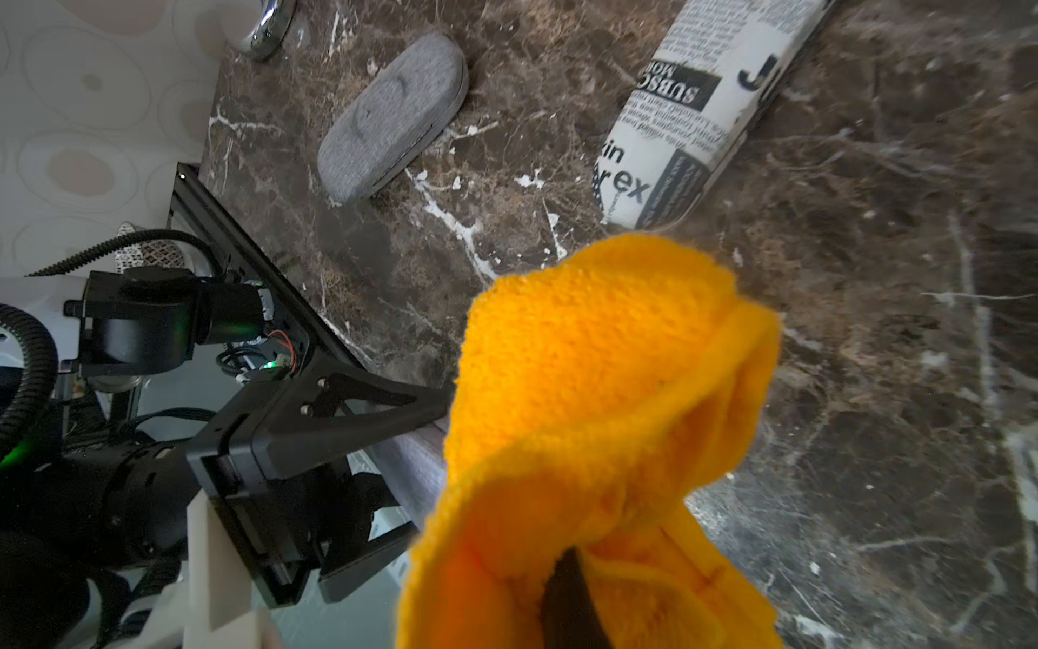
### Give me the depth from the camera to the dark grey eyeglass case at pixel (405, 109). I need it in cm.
27.6 centimetres

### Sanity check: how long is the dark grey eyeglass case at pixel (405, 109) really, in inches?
6.3 inches

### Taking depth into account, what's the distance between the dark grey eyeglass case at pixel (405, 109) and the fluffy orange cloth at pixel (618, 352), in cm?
27.4 centimetres

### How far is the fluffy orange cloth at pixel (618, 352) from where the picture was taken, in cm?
7.8 centimetres

